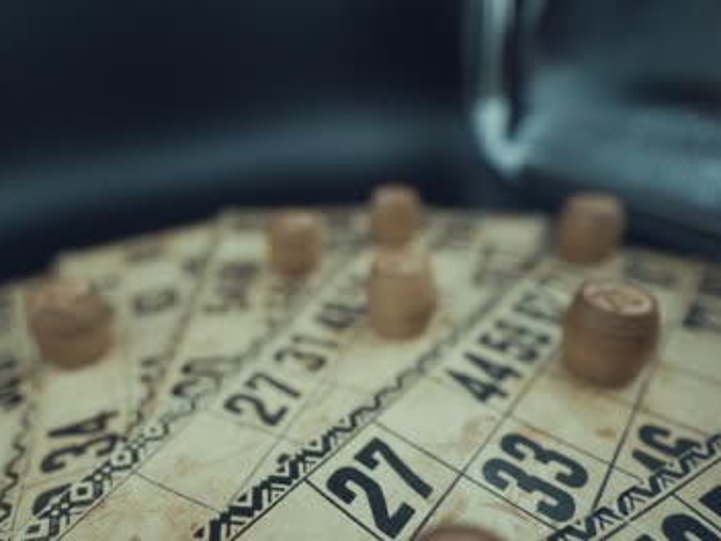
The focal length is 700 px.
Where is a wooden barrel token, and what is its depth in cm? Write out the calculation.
Position in the image: (609, 333)
Edge pixels: (586, 380), (631, 285)
Span in pixels = sqrt((631 - 586)^2 + (380 - 285)^2) = 105 px
True span ≈ 2.1 cm
Distance = focal length * true span / span in pixels = 700 * 2.1 / 105 = 14.0 cm
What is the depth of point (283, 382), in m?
0.15
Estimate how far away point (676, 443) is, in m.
0.13
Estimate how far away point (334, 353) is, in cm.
16.5
